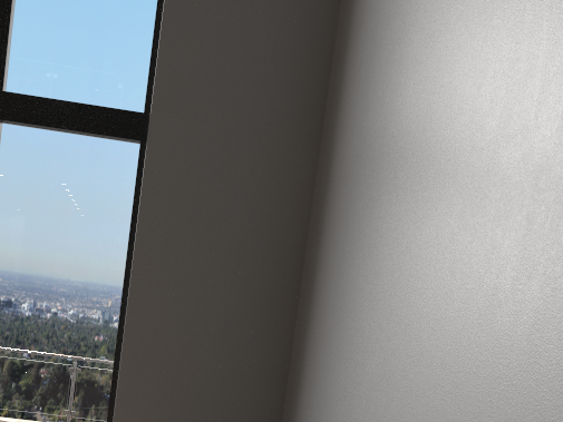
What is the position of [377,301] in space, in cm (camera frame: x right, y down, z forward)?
(38, 35, 387)

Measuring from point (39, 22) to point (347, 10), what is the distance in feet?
5.63

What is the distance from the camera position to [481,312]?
2.75 m

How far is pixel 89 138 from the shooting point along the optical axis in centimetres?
572

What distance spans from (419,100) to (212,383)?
2342 millimetres

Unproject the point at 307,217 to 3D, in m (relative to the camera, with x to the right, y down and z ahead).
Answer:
(0.14, 0.04, 5.61)

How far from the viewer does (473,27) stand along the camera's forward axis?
3292 millimetres

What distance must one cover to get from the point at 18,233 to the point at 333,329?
209cm

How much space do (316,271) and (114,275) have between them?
49.3 inches

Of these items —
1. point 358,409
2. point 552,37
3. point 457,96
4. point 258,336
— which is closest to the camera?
point 552,37

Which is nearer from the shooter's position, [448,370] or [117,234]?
[448,370]

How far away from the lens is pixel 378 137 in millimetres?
4310

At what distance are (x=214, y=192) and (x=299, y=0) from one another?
44.7 inches

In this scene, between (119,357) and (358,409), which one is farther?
(119,357)

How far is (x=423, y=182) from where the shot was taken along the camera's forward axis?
3537 millimetres

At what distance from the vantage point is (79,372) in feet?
18.4

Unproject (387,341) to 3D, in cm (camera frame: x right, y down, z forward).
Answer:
(39, 48, 363)

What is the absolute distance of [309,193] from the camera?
5.62m

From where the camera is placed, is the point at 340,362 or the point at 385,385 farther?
the point at 340,362

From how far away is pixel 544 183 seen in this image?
2499mm

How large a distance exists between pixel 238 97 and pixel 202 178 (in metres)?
0.48

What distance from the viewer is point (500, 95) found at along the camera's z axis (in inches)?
115

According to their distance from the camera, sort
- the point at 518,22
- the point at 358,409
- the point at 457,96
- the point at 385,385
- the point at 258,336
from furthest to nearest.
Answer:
1. the point at 258,336
2. the point at 358,409
3. the point at 385,385
4. the point at 457,96
5. the point at 518,22
